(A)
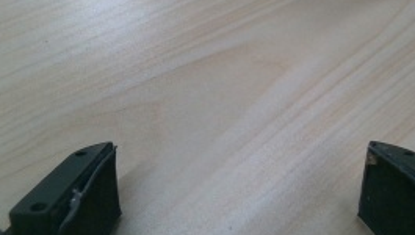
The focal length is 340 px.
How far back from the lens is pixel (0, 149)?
11.4 cm
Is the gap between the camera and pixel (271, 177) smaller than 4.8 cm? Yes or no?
no
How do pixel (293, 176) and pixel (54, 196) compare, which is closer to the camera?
pixel (54, 196)
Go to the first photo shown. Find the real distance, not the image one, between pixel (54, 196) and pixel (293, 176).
7.6 cm
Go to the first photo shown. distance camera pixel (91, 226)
7.3 cm
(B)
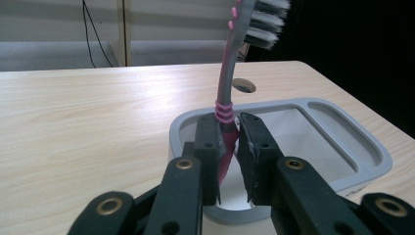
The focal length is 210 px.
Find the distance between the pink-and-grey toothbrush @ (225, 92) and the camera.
9.1 cm
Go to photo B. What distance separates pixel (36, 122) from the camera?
24.6 cm
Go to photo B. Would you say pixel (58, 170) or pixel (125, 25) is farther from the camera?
pixel (125, 25)
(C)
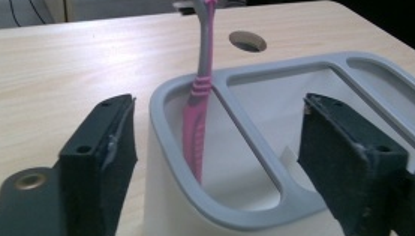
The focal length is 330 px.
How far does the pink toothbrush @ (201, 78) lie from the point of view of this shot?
14.3 cm
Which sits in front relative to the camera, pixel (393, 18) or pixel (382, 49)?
pixel (382, 49)
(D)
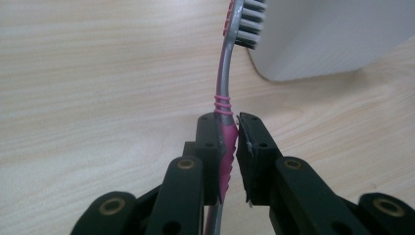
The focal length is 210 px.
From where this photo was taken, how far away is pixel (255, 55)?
20.7 cm
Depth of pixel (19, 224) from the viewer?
13.9 cm
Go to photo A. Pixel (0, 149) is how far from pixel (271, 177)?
9.2 cm
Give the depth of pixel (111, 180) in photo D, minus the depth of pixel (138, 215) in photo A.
5.5 cm
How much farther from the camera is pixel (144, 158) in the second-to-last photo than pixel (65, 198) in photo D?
10.1 cm
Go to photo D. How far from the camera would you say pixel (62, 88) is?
17.4 cm
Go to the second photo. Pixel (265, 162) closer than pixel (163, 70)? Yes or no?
yes
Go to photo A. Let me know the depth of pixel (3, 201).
10.4 cm
